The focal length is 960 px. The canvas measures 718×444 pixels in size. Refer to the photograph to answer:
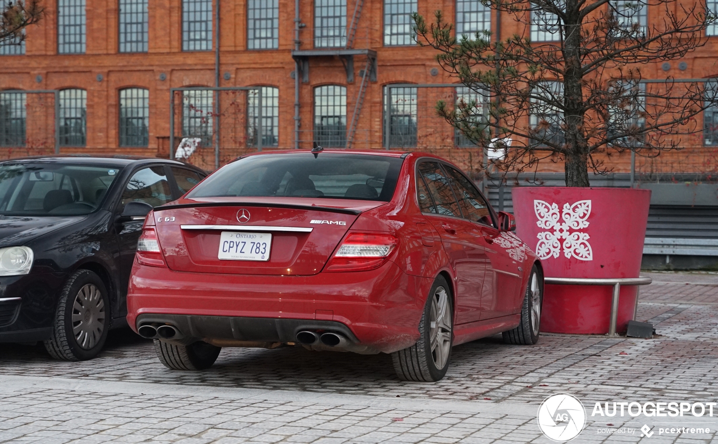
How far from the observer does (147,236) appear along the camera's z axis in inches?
244

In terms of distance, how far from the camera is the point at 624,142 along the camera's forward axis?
10273mm

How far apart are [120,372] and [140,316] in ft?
3.51

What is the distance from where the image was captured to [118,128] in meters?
45.1

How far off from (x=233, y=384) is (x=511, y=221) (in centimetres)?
326

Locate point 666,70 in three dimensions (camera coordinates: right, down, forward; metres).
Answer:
(12.13, -5.96, 37.72)

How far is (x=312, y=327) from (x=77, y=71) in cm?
4241

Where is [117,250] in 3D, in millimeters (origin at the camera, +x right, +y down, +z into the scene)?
(-2021, 238, 7996)

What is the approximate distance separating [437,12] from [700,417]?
5727 mm

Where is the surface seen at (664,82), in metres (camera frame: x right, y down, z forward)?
(5.49, -2.50, 17.19)

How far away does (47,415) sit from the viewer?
17.4 feet

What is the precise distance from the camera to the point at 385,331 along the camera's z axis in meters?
5.77

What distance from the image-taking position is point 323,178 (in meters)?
6.50

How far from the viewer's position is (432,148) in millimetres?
20672

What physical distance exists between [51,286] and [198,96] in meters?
15.8

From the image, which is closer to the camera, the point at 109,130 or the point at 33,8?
the point at 33,8

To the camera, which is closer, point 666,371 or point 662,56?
point 666,371

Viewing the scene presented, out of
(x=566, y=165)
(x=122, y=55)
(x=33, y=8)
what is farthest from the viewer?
(x=122, y=55)

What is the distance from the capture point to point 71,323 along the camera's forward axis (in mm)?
7387

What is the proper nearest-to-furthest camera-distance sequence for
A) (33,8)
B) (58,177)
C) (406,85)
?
(58,177) < (33,8) < (406,85)

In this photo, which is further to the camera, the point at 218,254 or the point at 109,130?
the point at 109,130

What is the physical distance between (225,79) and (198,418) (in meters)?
38.8

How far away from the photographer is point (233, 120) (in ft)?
74.9
